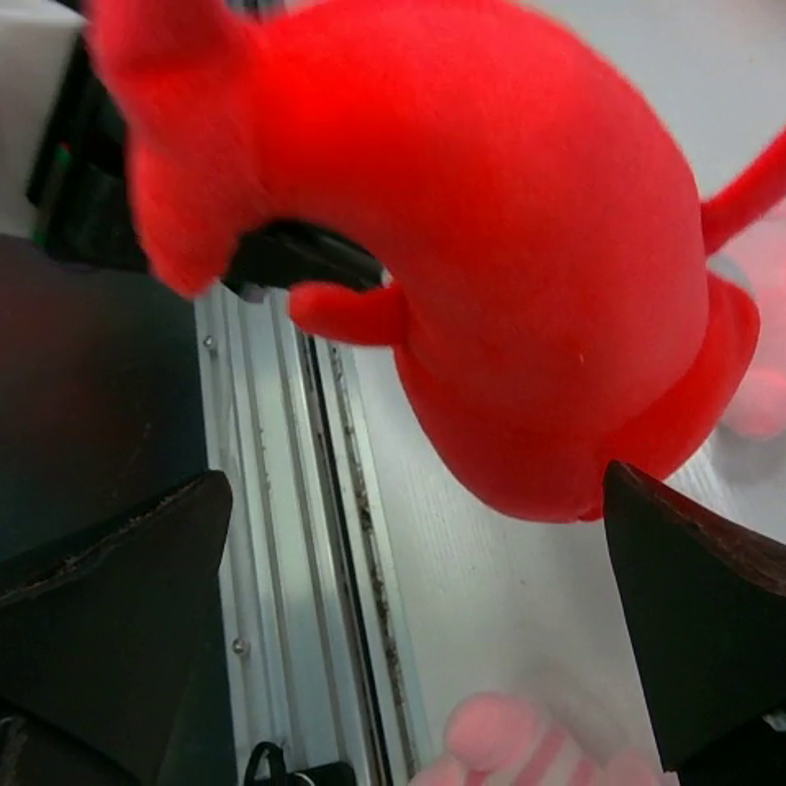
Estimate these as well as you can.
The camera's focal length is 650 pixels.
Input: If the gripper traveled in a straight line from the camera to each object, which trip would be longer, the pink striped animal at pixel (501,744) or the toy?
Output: the pink striped animal
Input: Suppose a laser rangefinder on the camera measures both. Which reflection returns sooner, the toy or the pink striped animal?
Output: the toy
